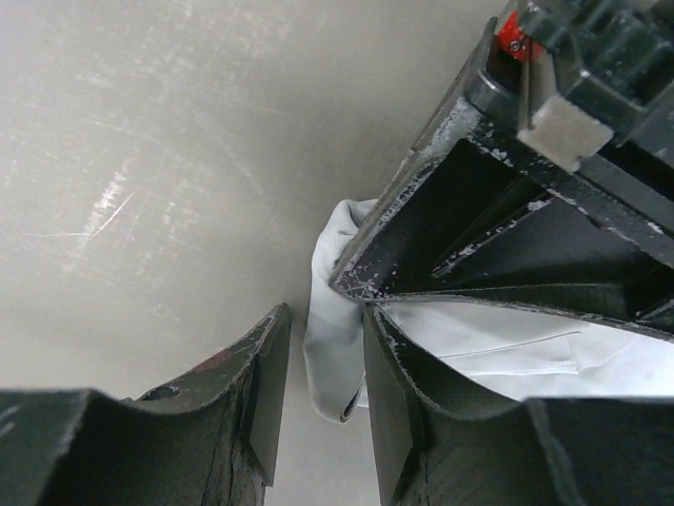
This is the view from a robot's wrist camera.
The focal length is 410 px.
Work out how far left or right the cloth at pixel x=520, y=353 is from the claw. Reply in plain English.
The lateral move that lines the hand up with the cloth at pixel x=520, y=353 is 8.0 centimeters to the right.
